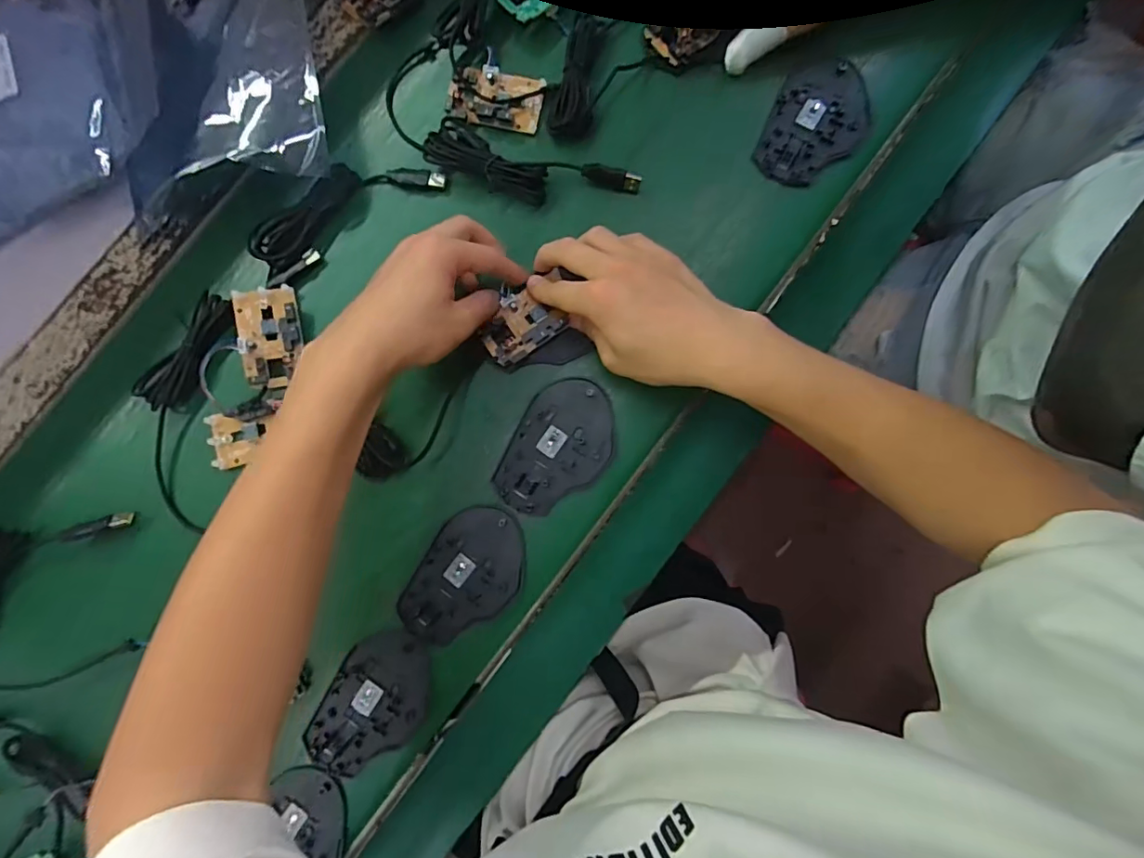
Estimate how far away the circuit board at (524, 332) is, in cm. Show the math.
Opposite edges: (495, 362), (562, 313)
Actual span: about 6.4 cm
Span in pixels = sqrt((562 - 495)^2 + (362 - 313)^2) = 83 px
Focal length: about 520 px
Distance = focal length * actual span / span in pixels = 520 * 6.4 / 83 = 40.1 cm
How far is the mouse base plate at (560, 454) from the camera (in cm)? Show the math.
Opposite edges: (592, 380), (524, 515)
Actual span: about 11.5 cm
Span in pixels = sqrt((592 - 524)^2 + (515 - 380)^2) = 151 px
Distance = focal length * actual span / span in pixels = 520 * 11.5 / 151 = 39.6 cm
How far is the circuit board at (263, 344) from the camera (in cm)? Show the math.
Opposite edges: (263, 288), (276, 389)
Actual span: about 7.9 cm
Span in pixels = sqrt((276 - 263)^2 + (389 - 288)^2) = 102 px
Distance = focal length * actual span / span in pixels = 520 * 7.9 / 102 = 40.3 cm
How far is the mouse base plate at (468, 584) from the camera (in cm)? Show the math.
Opposite edges: (507, 511), (427, 643)
Actual span: about 11.4 cm
Span in pixels = sqrt((507 - 427)^2 + (643 - 511)^2) = 154 px
Distance = focal length * actual span / span in pixels = 520 * 11.4 / 154 = 38.5 cm
